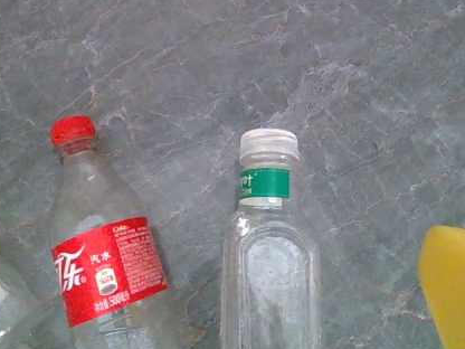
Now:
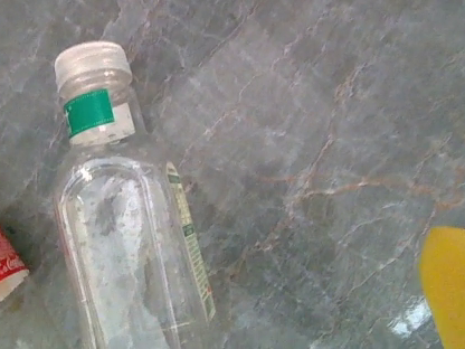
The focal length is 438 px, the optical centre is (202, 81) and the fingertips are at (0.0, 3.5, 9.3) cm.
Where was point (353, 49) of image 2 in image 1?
[464, 208]
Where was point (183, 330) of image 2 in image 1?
out of view
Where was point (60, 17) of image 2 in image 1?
[238, 93]
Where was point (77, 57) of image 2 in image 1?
[265, 138]
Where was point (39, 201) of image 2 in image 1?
[179, 234]
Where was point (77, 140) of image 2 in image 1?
[246, 201]
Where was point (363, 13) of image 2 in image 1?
out of view
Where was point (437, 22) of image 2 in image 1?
out of view
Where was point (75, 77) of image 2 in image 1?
[260, 153]
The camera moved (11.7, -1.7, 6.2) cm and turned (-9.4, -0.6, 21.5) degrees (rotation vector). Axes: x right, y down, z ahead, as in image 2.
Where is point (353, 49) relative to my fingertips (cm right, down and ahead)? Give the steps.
Same point in image 1: (464, 208)
Lens distortion: small
With the camera's turn undone = (464, 208) rotated by (9.4, 0.6, -21.5) degrees = (481, 32)
Disparity in x = 481 - 353 = 128 px
Pixels from centre = 481 - 202 = 279 px
Depth = (focal length * move right - pixels from centre * move ahead) / disparity = (438 * 11.7 - 279 * 6.2) / 128 = (5124.6 - 1729.8) / 128 = 3394.8 / 128 = 26.5 cm
Right of the camera = (x - centre x) * depth / focal length = (353 - 202) * 26.5 / 438 = 9.1 cm
Down from the camera = (y - centre y) * depth / focal length = (49 - 81) * 26.5 / 438 = -1.9 cm
Offset = (right, down, depth) - fingertips = (9.1, -1.9, 26.5) - (0.0, 3.5, 9.3) = (9.1, -5.4, 17.2) cm
Would the fingertips close on that exact spot? no
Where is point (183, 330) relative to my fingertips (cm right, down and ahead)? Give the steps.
Same point in image 1: out of view, so can't triangulate
Depth by eye ≈ 19.2 cm
Right of the camera = (x - centre x) * depth / focal length = (183 - 202) * 19.2 / 438 = -0.8 cm
Down from the camera = (y - centre y) * depth / focal length = (330 - 81) * 19.2 / 438 = 10.9 cm
Offset = (right, down, depth) - fingertips = (-0.8, 10.9, 19.2) - (0.0, 3.5, 9.3) = (-0.8, 7.4, 9.9) cm
Would the fingertips close on that exact spot? no
